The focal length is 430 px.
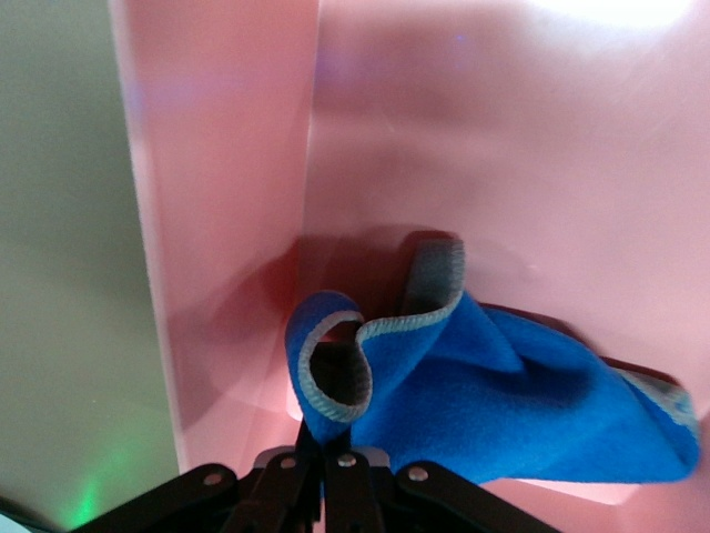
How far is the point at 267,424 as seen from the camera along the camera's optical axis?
0.259 meters

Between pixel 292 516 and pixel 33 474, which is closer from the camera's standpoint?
pixel 292 516

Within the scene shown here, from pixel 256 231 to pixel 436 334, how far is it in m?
0.083

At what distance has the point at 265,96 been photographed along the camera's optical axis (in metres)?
0.142

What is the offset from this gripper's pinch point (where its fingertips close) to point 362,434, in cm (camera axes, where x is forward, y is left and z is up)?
(0.6, -1.3, -0.6)

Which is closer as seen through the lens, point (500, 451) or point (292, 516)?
point (292, 516)

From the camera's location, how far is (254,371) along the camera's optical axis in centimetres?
20.9

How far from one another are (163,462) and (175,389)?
10.70 inches

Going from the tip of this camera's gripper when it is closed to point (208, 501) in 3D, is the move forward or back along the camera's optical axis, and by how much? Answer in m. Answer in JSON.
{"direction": "back", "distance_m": 0.062}

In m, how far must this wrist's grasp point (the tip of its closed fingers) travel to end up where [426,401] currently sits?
0.042

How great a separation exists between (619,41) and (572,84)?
1.8cm

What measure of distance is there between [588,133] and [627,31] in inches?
1.37

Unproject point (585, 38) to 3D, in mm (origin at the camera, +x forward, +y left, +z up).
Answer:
(149, -80, 81)

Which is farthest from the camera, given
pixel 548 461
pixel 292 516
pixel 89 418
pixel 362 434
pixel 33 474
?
pixel 33 474

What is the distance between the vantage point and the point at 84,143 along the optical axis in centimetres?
21.3

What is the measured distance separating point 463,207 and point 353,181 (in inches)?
1.99

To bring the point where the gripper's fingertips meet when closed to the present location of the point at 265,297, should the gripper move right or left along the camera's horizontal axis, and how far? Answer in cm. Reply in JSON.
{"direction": "left", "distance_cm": 3.1}

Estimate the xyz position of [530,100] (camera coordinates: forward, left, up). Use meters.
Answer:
(0.163, -0.066, 0.064)

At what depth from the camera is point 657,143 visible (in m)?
0.162

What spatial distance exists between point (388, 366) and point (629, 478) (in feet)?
0.456

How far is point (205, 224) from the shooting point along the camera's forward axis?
13.0cm

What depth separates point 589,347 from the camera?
214 mm

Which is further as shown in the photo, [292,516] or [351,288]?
[351,288]

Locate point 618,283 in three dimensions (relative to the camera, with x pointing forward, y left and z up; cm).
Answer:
(19.4, -11.9, -0.7)

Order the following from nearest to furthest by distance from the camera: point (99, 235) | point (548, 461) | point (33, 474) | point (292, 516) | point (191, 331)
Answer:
point (292, 516) < point (191, 331) < point (548, 461) < point (99, 235) < point (33, 474)

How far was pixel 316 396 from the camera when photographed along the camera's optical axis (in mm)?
133

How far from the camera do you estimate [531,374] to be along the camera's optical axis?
0.197 meters
